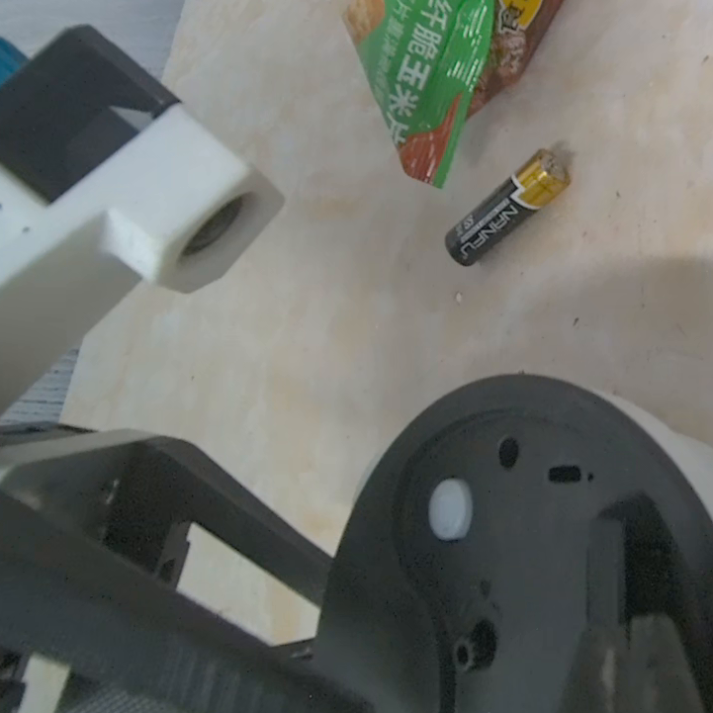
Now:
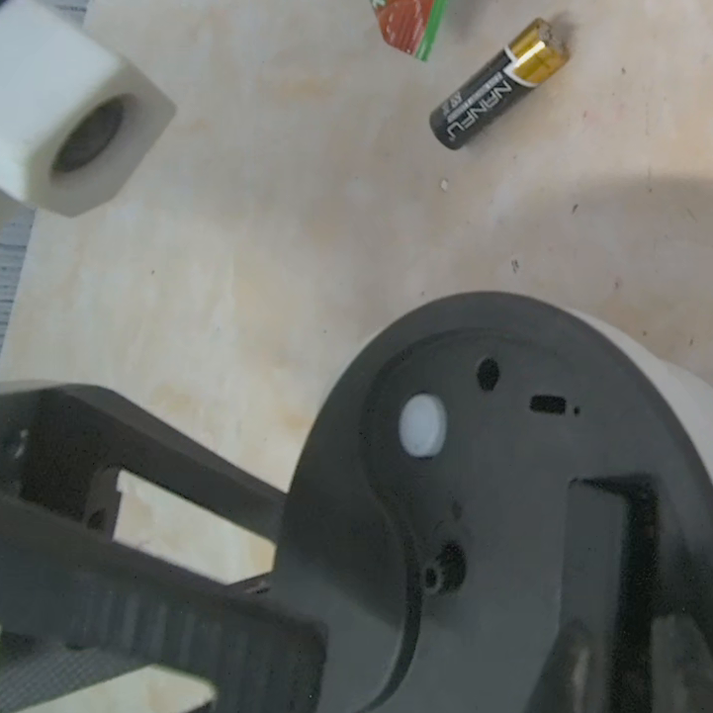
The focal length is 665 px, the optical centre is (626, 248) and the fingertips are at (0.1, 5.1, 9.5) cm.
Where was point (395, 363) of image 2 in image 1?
[424, 451]
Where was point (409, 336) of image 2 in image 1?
[437, 423]
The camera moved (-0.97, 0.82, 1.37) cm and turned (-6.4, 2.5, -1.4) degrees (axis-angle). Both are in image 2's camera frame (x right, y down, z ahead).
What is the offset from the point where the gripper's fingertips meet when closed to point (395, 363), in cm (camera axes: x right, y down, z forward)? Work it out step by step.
Match in image 1: (424, 451)
Lens distortion: small, but non-square pixels can throw off triangulation
Estimated depth: about 13.7 cm
Right of the camera: about -4.8 cm
Down from the camera: about 2.2 cm
Offset = (right, down, depth) - fingertips = (-4.8, 2.2, 13.7) - (0.1, 5.1, 9.5) = (-4.9, -2.9, 4.2) cm
If I closed now, would that point be between the fingertips? no
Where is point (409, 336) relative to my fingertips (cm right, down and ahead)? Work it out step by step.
Match in image 1: (437, 423)
Lens distortion: small, but non-square pixels can throw off triangulation
Estimated depth: about 13.4 cm
Right of the camera: about -4.4 cm
Down from the camera: about 1.6 cm
Offset = (right, down, depth) - fingertips = (-4.4, 1.6, 13.4) - (0.1, 5.1, 9.5) = (-4.5, -3.5, 3.9) cm
If I closed now, would that point be between the fingertips? no
